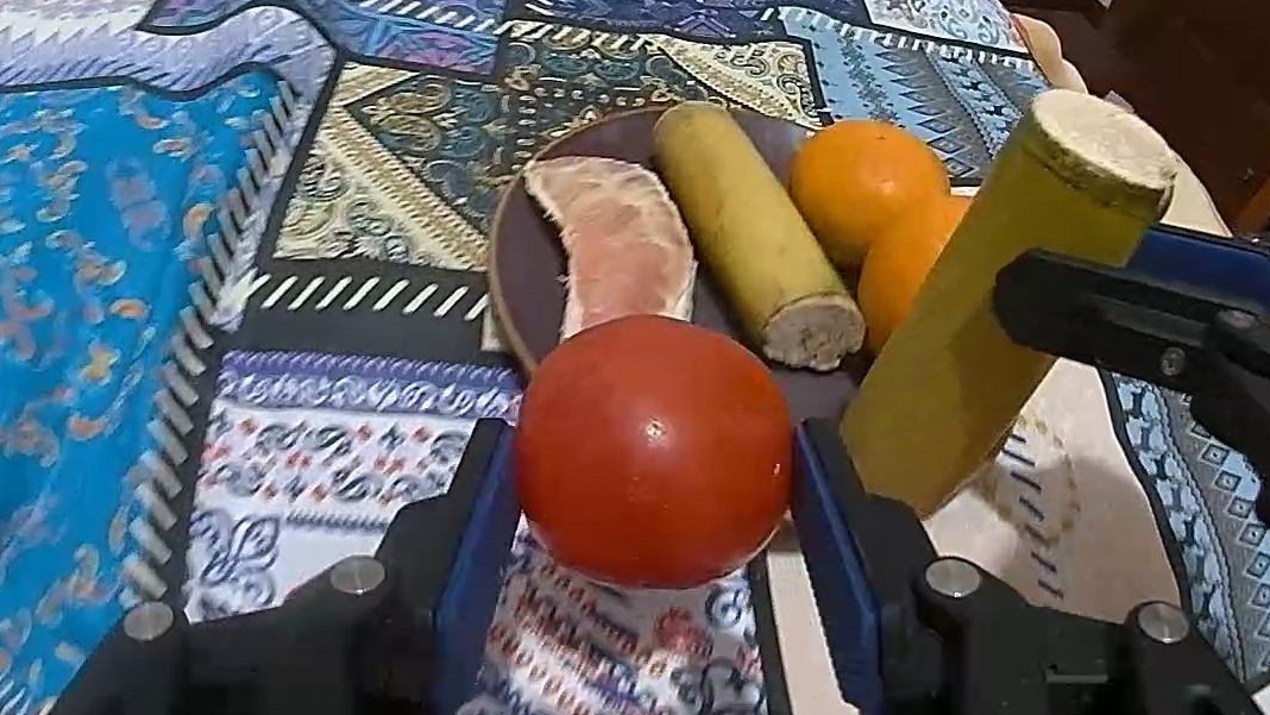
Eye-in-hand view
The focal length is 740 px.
Operator: If we moved the patchwork cloth at (132, 307) instead of the camera, which way sideways would it need to go to be horizontally centred in the photo?
Robot: right
Operator: in terms of distance from the camera, is the patchwork cloth at (132, 307) farther or closer than the red tomato at (654, 426)?
Robot: farther
Operator: is the red tomato at (654, 426) less than 9 centimetres across
Robot: yes
Operator: Quick one: is the red tomato at (654, 426) closer to the lens than the dark brown plate at (528, 259), or farther?
Robot: closer
Operator: In this wrist-camera shot, is the patchwork cloth at (132, 307) to the right or the left of the red tomato at (654, 426)?
Robot: left
